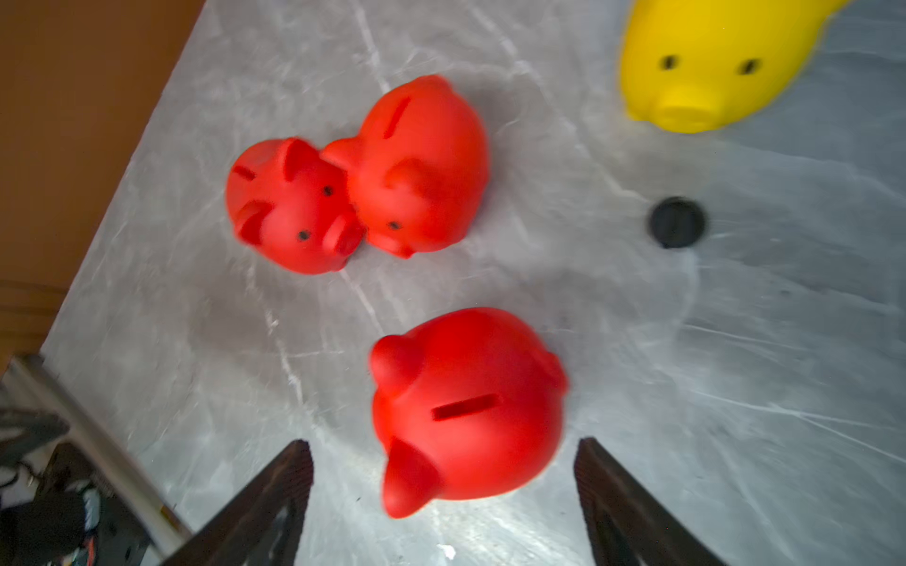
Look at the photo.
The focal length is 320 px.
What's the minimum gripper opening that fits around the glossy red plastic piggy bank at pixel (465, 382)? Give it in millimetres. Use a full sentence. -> The real-world width of the glossy red plastic piggy bank at pixel (465, 382) is close to 112 mm.
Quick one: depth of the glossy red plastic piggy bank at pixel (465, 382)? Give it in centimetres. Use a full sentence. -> Relative to the camera, the glossy red plastic piggy bank at pixel (465, 382) sits at a depth of 15.7 cm.
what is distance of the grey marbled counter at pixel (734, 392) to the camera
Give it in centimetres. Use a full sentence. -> From the viewpoint of this photo, the grey marbled counter at pixel (734, 392) is 20.1 cm away.
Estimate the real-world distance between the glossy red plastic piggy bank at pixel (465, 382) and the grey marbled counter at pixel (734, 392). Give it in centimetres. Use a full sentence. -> The actual distance between the glossy red plastic piggy bank at pixel (465, 382) and the grey marbled counter at pixel (734, 392) is close to 18.0 cm.
